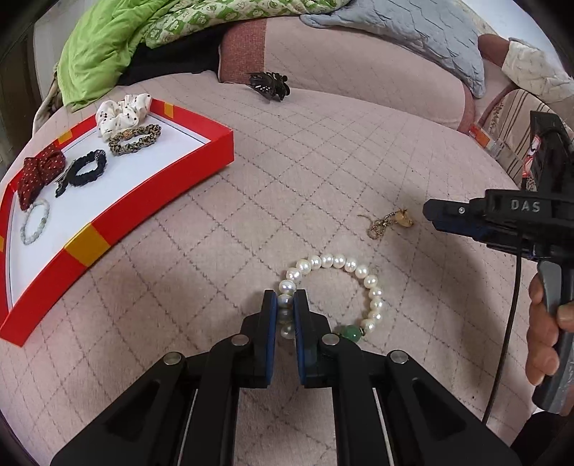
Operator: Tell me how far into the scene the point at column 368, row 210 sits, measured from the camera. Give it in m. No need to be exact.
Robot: 0.19 m
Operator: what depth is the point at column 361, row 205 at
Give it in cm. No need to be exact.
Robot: 19 cm
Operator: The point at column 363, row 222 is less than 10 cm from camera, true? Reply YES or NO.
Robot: NO
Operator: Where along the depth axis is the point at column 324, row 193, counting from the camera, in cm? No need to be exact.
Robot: 19 cm
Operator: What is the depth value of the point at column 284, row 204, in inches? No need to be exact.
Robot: 7 in
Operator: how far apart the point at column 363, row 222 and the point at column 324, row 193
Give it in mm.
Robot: 43 mm
